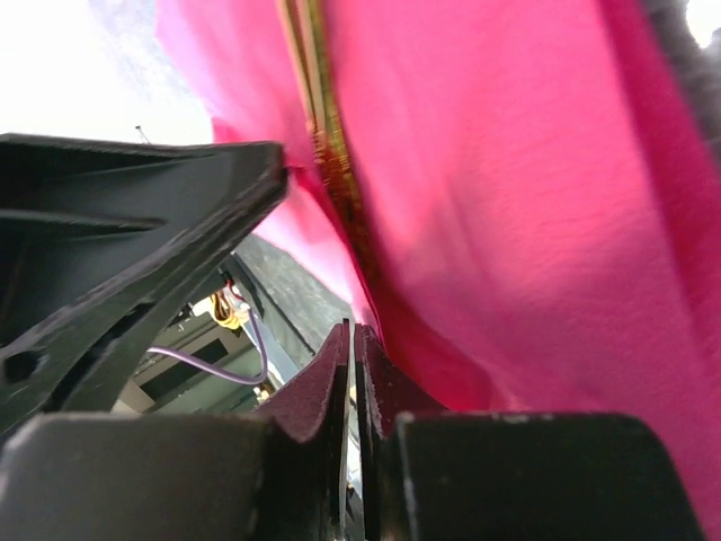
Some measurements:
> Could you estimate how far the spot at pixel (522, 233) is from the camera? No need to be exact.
The spot at pixel (522, 233) sits about 0.09 metres away.
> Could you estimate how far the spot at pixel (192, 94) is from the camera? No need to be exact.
The spot at pixel (192, 94) sits about 0.25 metres away.
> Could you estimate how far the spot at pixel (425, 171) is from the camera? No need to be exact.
The spot at pixel (425, 171) sits about 0.10 metres away.
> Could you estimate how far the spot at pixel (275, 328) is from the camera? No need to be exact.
The spot at pixel (275, 328) sits about 0.49 metres away.
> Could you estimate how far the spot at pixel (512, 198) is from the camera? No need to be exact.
The spot at pixel (512, 198) sits about 0.08 metres away.
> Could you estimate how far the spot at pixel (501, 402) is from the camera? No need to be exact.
The spot at pixel (501, 402) sits about 0.14 metres away.
